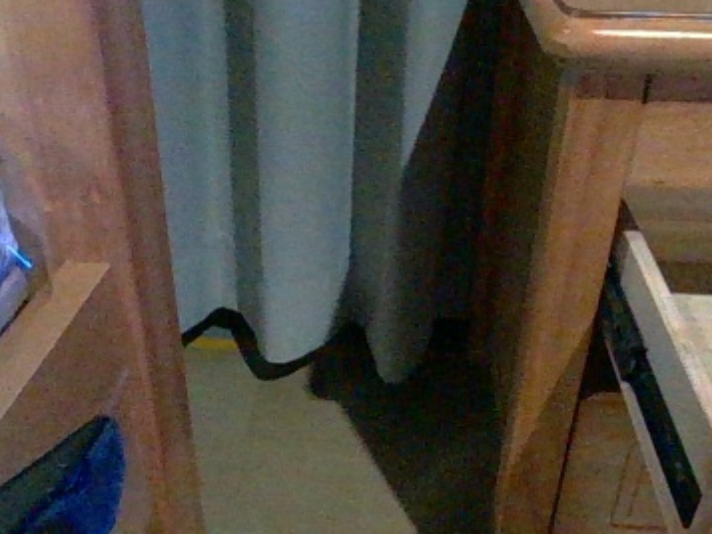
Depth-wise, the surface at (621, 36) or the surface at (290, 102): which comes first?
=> The surface at (621, 36)
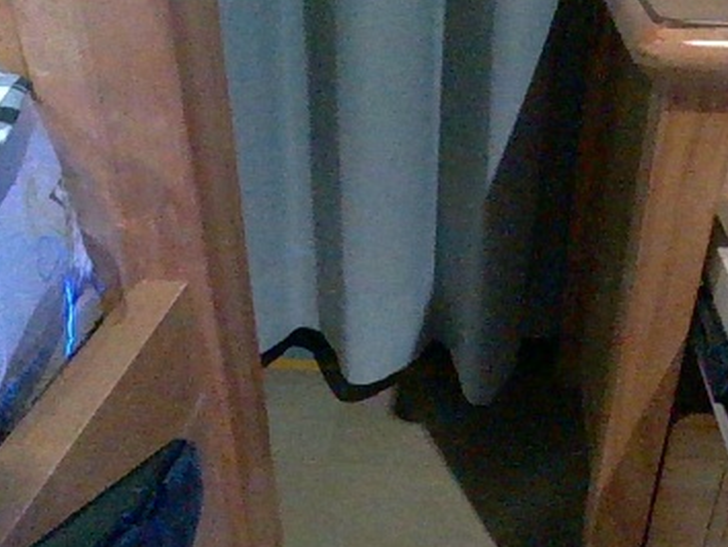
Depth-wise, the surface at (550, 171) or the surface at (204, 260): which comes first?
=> The surface at (204, 260)
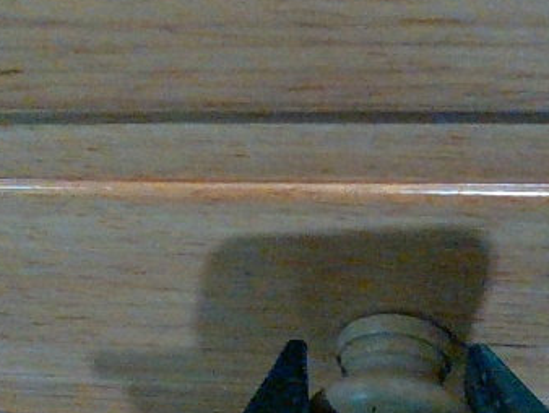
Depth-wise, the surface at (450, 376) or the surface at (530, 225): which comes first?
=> The surface at (530, 225)
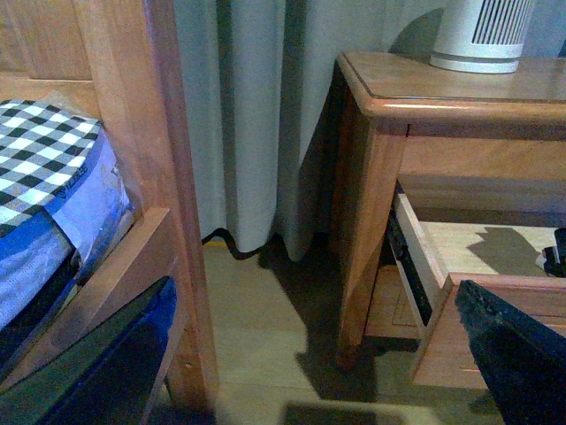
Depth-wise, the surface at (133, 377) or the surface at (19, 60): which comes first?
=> The surface at (133, 377)
